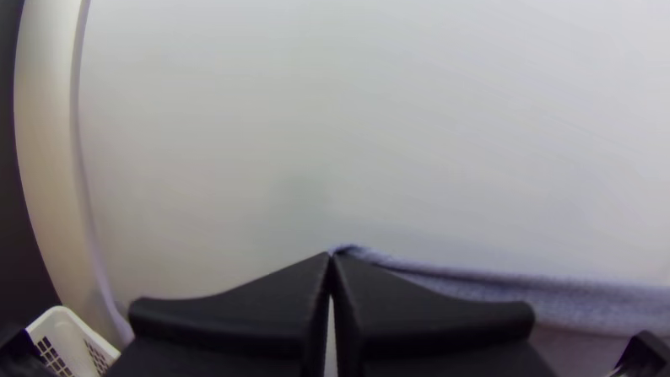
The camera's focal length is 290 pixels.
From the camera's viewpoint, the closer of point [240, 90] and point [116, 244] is point [240, 90].
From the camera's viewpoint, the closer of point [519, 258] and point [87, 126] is point [519, 258].
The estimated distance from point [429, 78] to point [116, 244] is twenty-eight inches.
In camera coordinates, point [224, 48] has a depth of fourteen inches.
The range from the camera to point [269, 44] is fourteen inches.
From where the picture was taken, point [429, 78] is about thirteen inches away.
